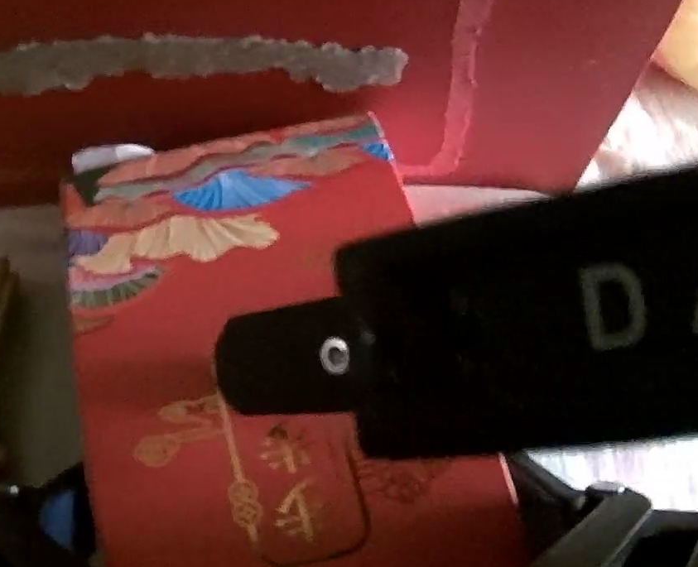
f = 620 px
(1) I'd like the distance from the camera to the large torn red cardboard box at (173, 2).
A: 9.5 cm
B: 13.8 cm
Solution: B
(2) How long would a straight line from point (158, 25) to the large torn red cardboard box at (173, 2) be? Give it in cm.
Solution: 0.8 cm
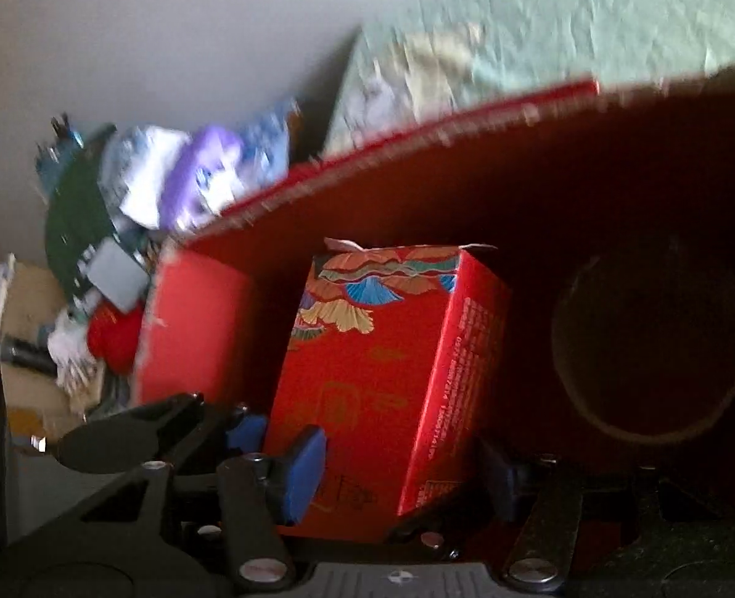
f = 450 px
(3) I'd like the distance from the camera to the box at (377, 368).
A: 7.2 cm
B: 15.1 cm
Solution: B
(4) How long would a straight line from point (660, 526) to the box at (377, 368) be?
A: 3.3 cm
B: 10.5 cm
C: 5.9 cm
Solution: B
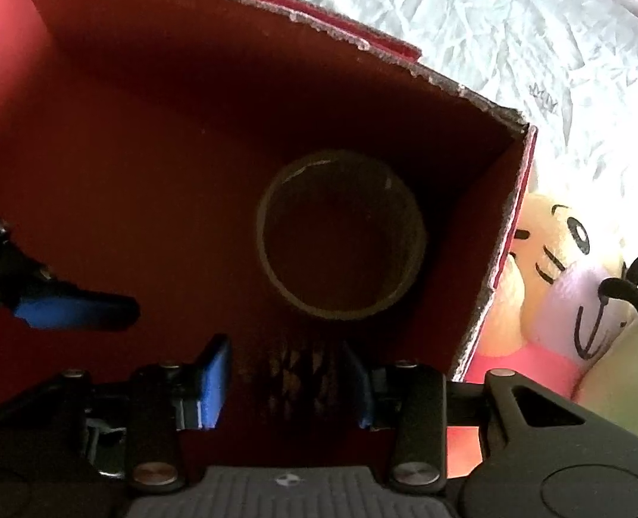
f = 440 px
(5) I'd like the distance from the camera to point (248, 163).
A: 3.2 cm
B: 6.1 cm
C: 11.5 cm
D: 21.8 cm
Solution: D
(6) How long would a straight line from point (147, 122) to point (502, 435) be?
A: 22.0 cm
B: 10.5 cm
Solution: A
